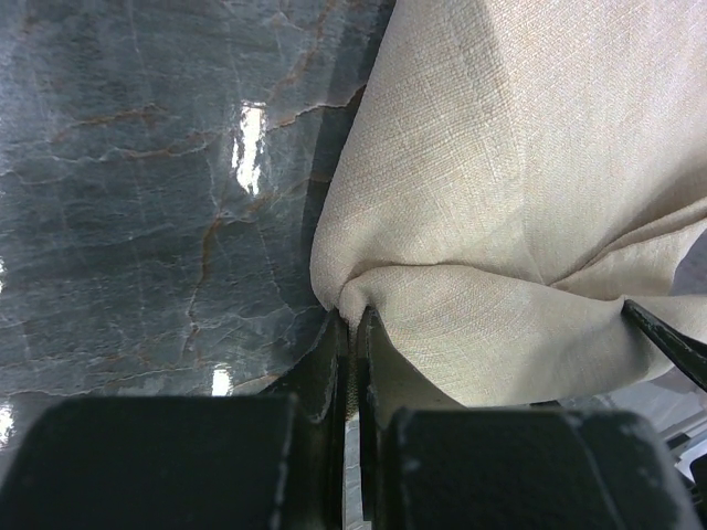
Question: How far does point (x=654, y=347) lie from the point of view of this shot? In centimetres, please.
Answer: 22.0 cm.

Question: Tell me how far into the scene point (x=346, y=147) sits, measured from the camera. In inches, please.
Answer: 4.9 in.

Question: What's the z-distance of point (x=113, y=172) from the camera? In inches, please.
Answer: 3.9 in.

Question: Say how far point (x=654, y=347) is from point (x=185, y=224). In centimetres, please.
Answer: 23.1 cm.

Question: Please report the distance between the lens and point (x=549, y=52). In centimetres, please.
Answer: 14.5 cm.

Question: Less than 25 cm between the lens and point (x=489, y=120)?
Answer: Yes.

